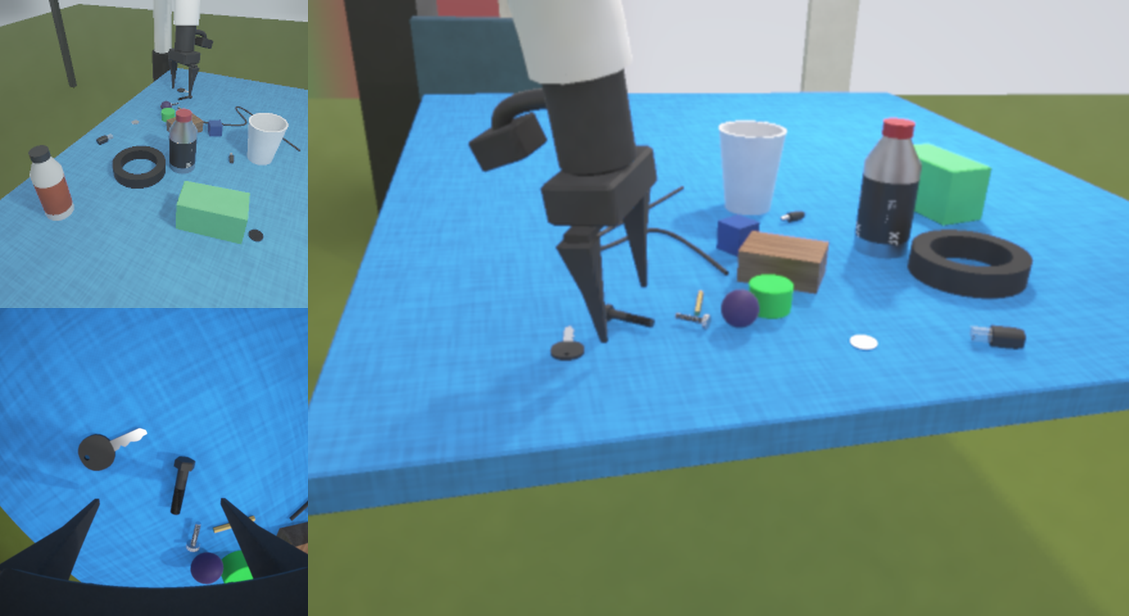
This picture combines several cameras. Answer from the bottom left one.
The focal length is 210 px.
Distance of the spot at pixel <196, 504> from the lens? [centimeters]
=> I'd estimate 15.9 cm.
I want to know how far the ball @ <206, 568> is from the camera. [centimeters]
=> The depth is 15.7 cm.
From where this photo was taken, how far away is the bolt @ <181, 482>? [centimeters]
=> Estimated at 13.9 cm.
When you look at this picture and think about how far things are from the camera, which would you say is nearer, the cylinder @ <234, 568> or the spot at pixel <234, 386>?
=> The spot at pixel <234, 386>, it seems.
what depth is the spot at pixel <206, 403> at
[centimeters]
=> 12.9 cm, roughly.
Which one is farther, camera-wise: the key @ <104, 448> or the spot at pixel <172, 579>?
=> It's the spot at pixel <172, 579>.
